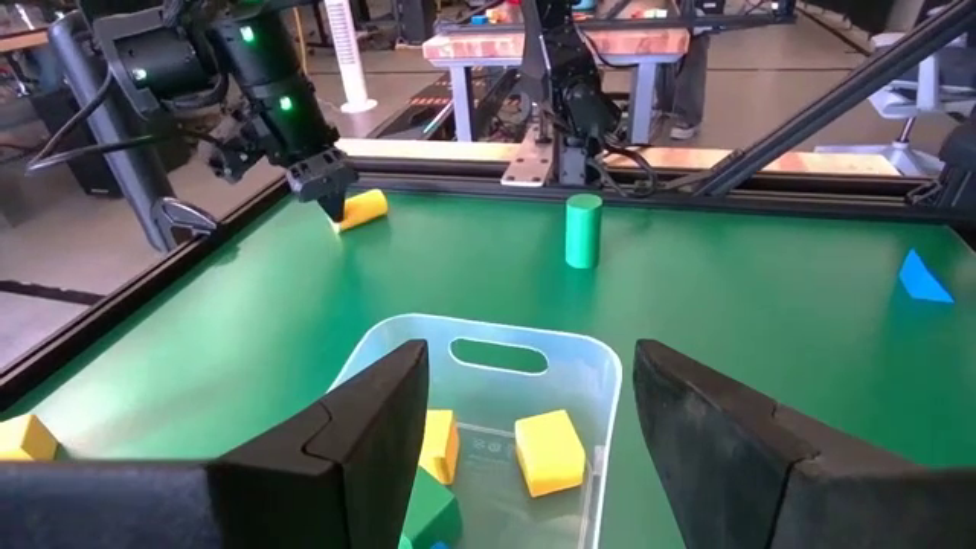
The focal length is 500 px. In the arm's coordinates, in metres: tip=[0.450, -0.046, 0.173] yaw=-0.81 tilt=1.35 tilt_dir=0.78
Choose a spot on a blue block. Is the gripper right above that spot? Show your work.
Blue block: at (918, 275)
Going straight down, the gripper lands: below the picture
Gap right in the picture ≈ 0.312 m
Gap up in the picture ≈ 0.243 m
Picture right, in the arm's axes = (cos(yaw), sin(yaw)) = (cos(-0.81), sin(-0.81)) = (0.689, -0.724)
Picture up, in the arm's axes = (-sin(yaw), cos(yaw)) = (0.724, 0.689)
Move = gap right × picture right + gap up × picture up = 0.312 × (0.689, -0.724) + 0.243 × (0.724, 0.689) = (0.391, -0.058) m
Goal = tip + move = (0.450, -0.046) + (0.391, -0.058) = (0.841, -0.104) m
Distance to move = √(0.391² + (-0.058)²) = 0.395 m
Lined up (within 0.02 m)? 0.395 ≥ 0.02, so no
